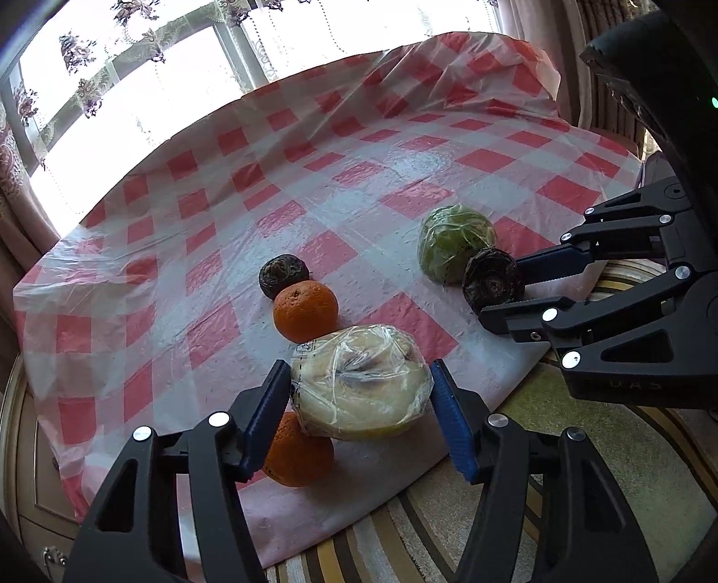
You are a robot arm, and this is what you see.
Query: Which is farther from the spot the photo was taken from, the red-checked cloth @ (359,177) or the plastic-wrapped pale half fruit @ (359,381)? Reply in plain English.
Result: The red-checked cloth, I'd say.
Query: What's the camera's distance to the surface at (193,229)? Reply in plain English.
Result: It's roughly 39.3 centimetres from the lens.
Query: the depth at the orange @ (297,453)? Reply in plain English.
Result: 10.1 centimetres from the camera.
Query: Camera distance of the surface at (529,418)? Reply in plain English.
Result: I'd estimate 9.9 centimetres.
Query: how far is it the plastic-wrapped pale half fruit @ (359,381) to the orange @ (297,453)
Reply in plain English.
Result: Roughly 4.2 centimetres.
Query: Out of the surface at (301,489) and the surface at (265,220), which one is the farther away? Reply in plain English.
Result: The surface at (265,220).
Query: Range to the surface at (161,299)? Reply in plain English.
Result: It's roughly 29.1 centimetres from the lens.
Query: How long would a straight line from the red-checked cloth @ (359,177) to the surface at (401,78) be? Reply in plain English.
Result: That's roughly 36.5 centimetres.
